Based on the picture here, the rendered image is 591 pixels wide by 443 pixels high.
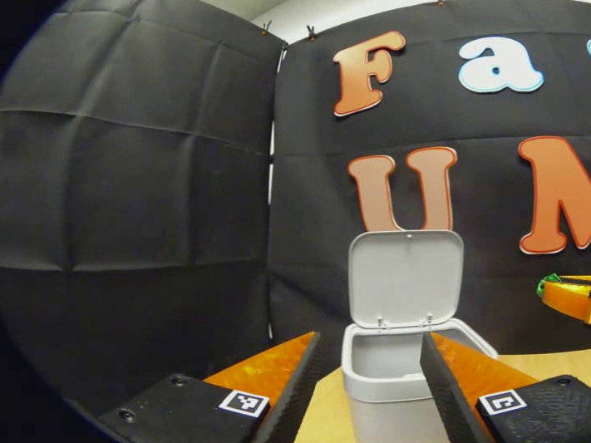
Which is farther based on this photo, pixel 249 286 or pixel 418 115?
pixel 249 286

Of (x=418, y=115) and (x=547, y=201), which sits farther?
(x=418, y=115)

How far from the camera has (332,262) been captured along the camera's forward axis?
2.862ft

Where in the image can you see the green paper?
(539, 289)

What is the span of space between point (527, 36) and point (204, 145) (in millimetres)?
1114

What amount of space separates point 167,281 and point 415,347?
0.663 metres

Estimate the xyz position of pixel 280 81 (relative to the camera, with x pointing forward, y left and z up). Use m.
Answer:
(1.038, 0.105, 0.690)

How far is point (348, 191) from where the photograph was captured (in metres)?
0.851

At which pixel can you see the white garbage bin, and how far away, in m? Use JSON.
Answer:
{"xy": [392, 395], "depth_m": 0.260}

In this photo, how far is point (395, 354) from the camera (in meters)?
0.472

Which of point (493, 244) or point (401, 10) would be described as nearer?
point (493, 244)

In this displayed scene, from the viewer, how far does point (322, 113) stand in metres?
0.924

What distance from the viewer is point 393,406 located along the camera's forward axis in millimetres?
262

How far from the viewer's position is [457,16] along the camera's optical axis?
0.532 metres

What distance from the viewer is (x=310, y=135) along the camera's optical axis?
943 millimetres

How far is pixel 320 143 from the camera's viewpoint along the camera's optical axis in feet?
3.020

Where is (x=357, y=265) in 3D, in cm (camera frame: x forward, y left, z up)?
(46.5, -10.8, -9.1)

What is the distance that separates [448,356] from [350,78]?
3.322 feet

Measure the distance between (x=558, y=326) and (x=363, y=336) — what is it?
1.967 ft
